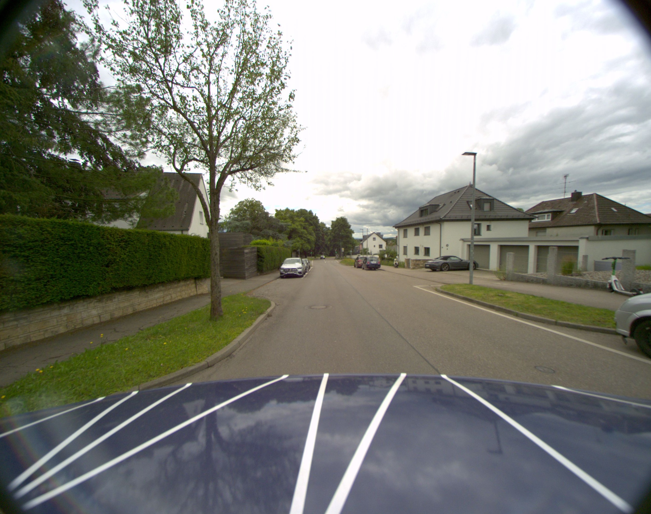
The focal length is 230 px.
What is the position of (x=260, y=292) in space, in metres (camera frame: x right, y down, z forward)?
(-3.37, 1.65, 11.62)

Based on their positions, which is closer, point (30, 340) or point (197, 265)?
point (30, 340)

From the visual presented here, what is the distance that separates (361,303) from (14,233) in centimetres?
846

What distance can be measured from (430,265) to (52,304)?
2104 cm

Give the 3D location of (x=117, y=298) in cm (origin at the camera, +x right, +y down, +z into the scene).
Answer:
(-569, 104, 622)

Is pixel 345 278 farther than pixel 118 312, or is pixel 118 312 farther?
pixel 345 278

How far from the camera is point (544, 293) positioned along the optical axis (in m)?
8.97

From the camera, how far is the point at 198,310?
25.2ft

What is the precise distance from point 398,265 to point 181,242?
23588 mm

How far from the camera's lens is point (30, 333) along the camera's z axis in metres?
4.35

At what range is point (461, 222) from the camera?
2657 cm

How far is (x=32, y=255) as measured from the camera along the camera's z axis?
4.09 m

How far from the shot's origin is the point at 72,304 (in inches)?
194

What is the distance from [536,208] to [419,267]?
92.8 feet

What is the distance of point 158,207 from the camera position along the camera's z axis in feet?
36.8

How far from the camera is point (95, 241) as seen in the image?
17.0 feet

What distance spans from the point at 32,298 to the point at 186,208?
2223 cm

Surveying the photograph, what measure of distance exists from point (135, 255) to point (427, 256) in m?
31.1

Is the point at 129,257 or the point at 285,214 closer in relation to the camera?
the point at 129,257

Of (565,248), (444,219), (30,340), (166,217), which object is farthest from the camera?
(444,219)

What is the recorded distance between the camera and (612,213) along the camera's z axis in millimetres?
28410

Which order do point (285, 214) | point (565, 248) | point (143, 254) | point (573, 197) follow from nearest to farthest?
1. point (143, 254)
2. point (565, 248)
3. point (573, 197)
4. point (285, 214)

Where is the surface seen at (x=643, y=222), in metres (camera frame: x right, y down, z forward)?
(38.61, -4.50, 27.86)
